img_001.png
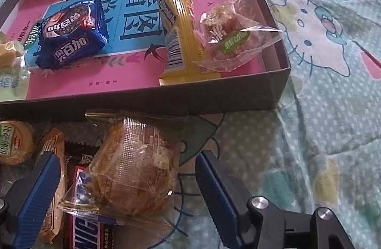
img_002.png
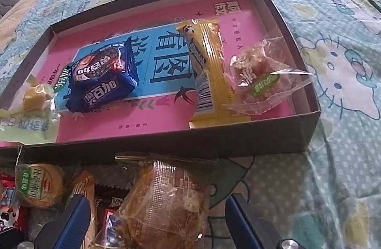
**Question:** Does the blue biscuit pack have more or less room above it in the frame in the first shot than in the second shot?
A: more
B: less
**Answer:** B

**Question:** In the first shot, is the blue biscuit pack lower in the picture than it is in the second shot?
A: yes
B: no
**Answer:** B

